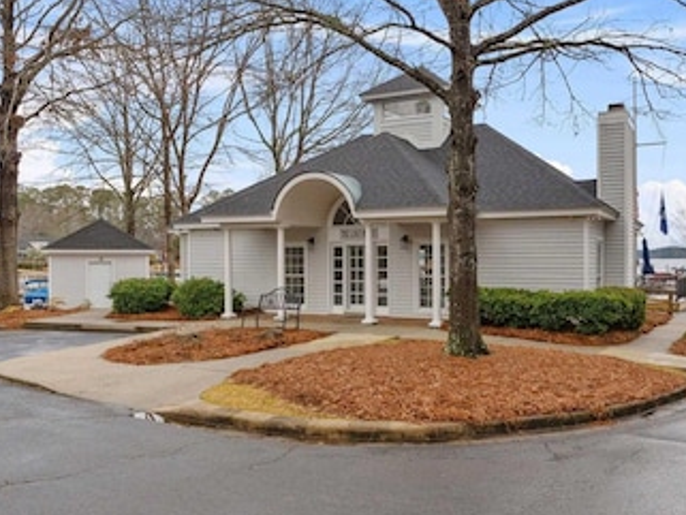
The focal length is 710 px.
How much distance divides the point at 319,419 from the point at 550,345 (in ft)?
23.4

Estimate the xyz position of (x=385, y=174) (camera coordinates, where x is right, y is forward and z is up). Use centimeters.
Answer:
(111, 1774, 208)

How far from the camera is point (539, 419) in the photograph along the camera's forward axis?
672 centimetres

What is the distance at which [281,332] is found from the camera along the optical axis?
13422mm

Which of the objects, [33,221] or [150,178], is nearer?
[150,178]

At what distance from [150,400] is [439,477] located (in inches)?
168

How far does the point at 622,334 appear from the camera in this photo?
13367mm

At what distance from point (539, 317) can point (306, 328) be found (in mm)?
4905

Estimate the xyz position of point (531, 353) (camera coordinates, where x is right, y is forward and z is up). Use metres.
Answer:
(2.73, 9.96, -1.39)

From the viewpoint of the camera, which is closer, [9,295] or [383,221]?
[383,221]

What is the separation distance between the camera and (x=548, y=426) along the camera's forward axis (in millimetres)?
6733

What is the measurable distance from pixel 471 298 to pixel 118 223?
63.4 m

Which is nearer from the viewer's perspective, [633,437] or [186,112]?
[633,437]

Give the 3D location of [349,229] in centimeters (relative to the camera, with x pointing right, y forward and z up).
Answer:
(23, 1864, 73)

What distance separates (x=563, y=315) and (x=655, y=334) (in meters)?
2.44

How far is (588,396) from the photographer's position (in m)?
7.47

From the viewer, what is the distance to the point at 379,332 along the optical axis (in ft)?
48.3

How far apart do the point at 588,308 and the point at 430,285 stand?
5059 mm

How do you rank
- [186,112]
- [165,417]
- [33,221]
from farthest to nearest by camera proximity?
[33,221], [186,112], [165,417]

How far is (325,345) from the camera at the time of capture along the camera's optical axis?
1237cm

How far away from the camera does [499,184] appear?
56.6 feet

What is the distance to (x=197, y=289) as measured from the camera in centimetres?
1934

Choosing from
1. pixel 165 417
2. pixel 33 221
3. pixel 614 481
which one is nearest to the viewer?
pixel 614 481
